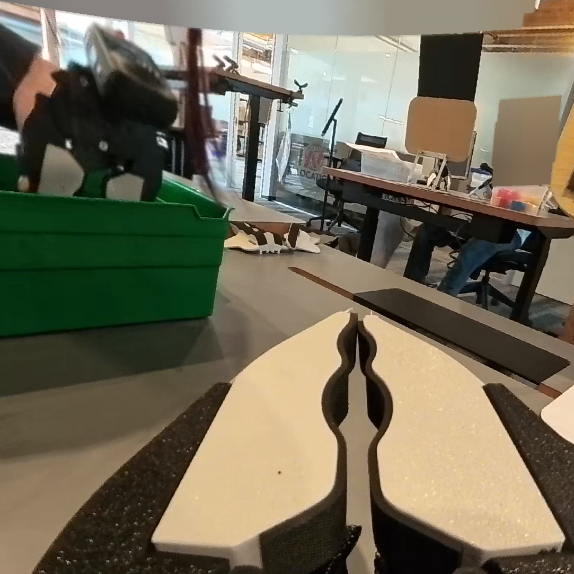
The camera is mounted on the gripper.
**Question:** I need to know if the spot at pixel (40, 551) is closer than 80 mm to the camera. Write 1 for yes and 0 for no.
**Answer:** 0

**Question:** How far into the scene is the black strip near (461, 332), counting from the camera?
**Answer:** 471 mm

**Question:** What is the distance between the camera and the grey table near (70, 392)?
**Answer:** 283 mm

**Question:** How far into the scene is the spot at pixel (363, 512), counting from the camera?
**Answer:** 200 mm

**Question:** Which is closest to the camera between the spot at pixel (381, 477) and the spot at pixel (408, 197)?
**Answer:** The spot at pixel (381, 477)

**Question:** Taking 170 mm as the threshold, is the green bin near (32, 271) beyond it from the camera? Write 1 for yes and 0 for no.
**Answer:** 1

